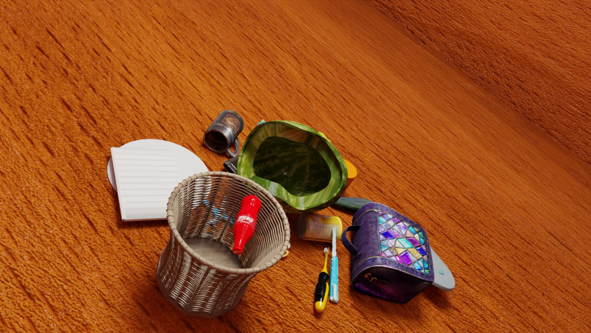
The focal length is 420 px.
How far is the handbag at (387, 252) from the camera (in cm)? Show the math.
Edge pixels: (384, 205), (384, 299)
Physical size parallel to the image plane ≈ 23.5 cm
Apparent size = 299 - 205 = 94 px
Depth = focal length · physical size / apparent size = 420 · 23.5 / 94 = 105.0 cm
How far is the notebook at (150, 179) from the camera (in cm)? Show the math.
Edge pixels: (146, 148), (146, 219)
Physical size parallel to the image plane ≈ 16.0 cm
Apparent size = 219 - 148 = 71 px
Depth = focal length · physical size / apparent size = 420 · 16.0 / 71 = 94.6 cm
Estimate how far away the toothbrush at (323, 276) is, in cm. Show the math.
Edge pixels: (327, 247), (317, 312)
Physical size parallel to the image plane ≈ 15.2 cm
Apparent size = √((327 - 317)² + (312 - 247)²) = 66 px
Depth = focal length · physical size / apparent size = 420 · 15.2 / 66 = 96.7 cm
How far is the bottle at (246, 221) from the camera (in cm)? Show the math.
Edge pixels: (253, 195), (236, 254)
Physical size parallel to the image plane ≈ 10.5 cm
Apparent size = √((253 - 236)² + (254 - 195)²) = 61 px
Depth = focal length · physical size / apparent size = 420 · 10.5 / 61 = 72.3 cm
